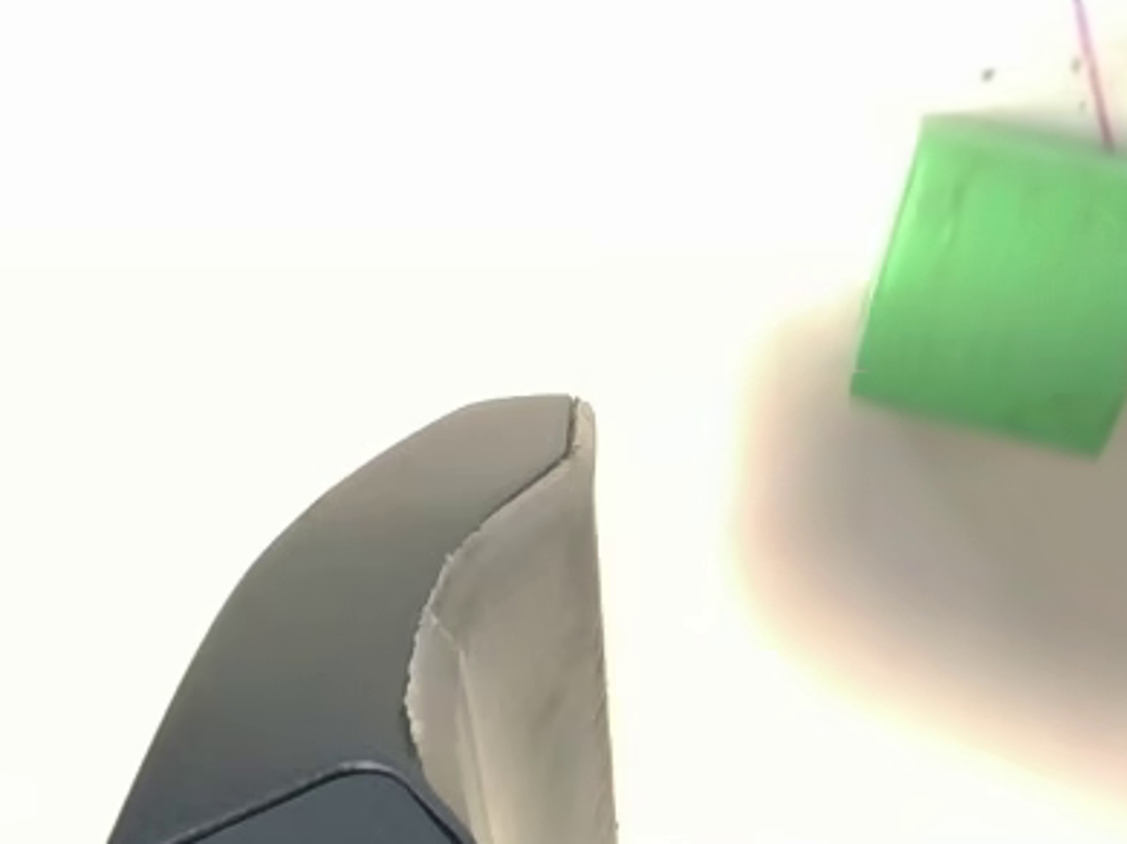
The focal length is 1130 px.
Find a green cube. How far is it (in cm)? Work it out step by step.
Pixel: (1027, 287)
Endpoints: (984, 426), (1071, 142)
Size in the image = √((1071 - 984)² + (426 - 142)²) = 297 px
True size ≈ 4.2 cm
Depth = focal length · true size / size in the image = 1130 · 4.2 / 297 = 16.0 cm
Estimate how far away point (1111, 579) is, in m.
0.209
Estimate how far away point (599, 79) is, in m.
0.196
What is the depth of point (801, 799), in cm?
24.9
